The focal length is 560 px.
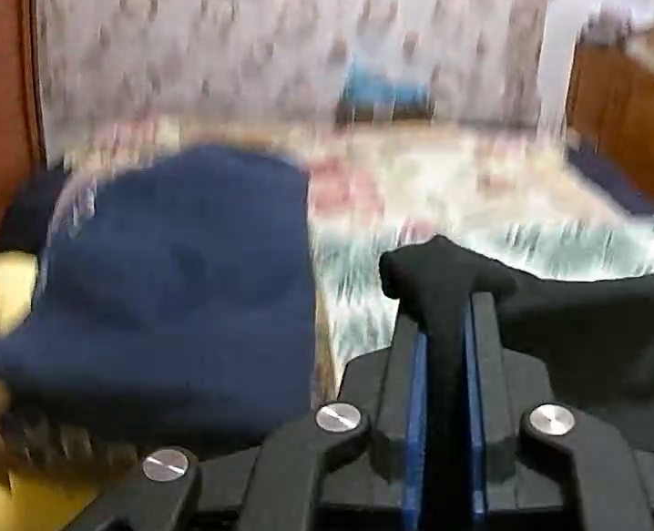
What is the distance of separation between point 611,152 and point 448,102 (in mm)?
723

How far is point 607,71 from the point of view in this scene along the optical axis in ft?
6.665

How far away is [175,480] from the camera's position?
0.073 m

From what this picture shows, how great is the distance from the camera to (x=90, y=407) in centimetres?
24.5

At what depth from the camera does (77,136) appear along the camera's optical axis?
2.128 meters

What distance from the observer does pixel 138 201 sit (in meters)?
0.393

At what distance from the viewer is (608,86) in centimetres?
203.0

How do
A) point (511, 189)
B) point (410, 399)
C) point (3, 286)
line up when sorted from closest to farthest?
point (410, 399) < point (3, 286) < point (511, 189)

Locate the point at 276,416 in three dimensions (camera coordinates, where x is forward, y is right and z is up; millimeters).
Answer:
(244, -24, -67)

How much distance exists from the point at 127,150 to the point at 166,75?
88.5cm

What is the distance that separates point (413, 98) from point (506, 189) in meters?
0.899

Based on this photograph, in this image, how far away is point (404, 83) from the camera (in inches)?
85.71

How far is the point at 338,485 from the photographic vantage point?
76 millimetres

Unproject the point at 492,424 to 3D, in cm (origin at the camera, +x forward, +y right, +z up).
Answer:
(7.8, 2.3, -2.4)

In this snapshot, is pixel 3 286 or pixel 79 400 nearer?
pixel 79 400

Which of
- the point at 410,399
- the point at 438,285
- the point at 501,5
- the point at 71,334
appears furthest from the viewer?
the point at 501,5

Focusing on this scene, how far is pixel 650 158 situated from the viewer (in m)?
1.828

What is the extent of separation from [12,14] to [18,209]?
0.402 metres

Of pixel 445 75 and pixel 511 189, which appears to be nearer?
pixel 511 189

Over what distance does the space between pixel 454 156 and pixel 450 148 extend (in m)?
0.052

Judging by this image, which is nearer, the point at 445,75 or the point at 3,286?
the point at 3,286

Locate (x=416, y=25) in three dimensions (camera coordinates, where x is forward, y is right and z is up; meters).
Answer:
(2.087, 0.339, 0.959)

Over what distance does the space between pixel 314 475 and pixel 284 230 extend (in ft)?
1.003
